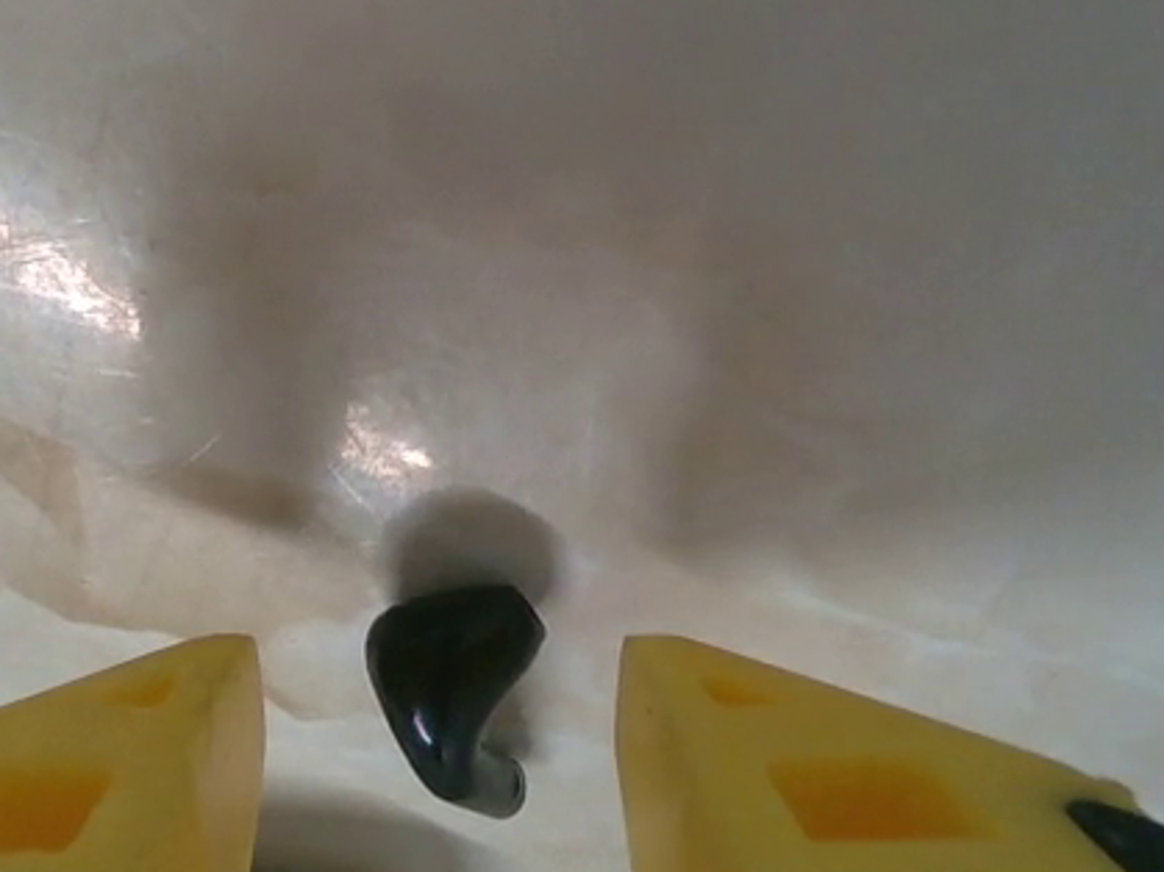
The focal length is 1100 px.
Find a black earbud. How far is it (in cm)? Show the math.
Pixel: (459, 687)
Endpoints: (435, 796), (462, 587)
Size in pixels = sqrt((462 - 435)**2 + (796 - 587)**2) = 211 px
Real size ~ 2.0 cm
Distance = focal length * real size / size in pixels = 1100 * 2.0 / 211 = 10.4 cm
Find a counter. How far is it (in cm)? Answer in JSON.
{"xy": [381, 12], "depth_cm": 8.0}
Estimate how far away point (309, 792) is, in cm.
12.1
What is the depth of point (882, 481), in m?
0.10
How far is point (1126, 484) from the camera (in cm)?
9.7
